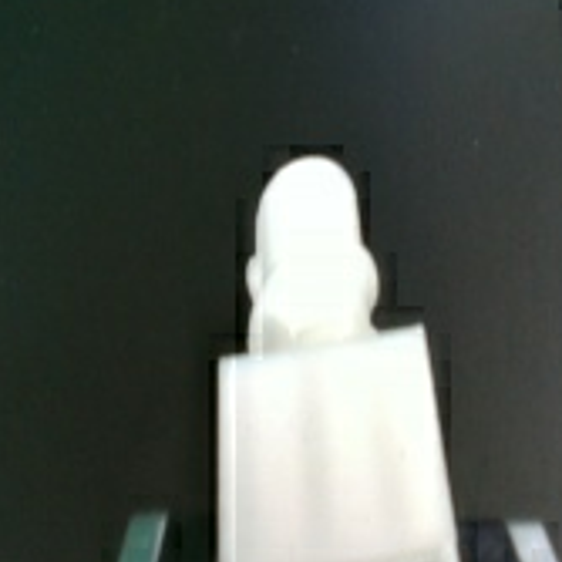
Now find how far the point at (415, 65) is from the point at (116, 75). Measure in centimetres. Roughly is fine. 8
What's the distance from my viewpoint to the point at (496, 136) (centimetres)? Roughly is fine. 13
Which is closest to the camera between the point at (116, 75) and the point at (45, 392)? point at (45, 392)
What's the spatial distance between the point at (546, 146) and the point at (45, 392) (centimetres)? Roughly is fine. 12
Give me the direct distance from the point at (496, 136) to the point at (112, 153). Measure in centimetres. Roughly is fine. 10
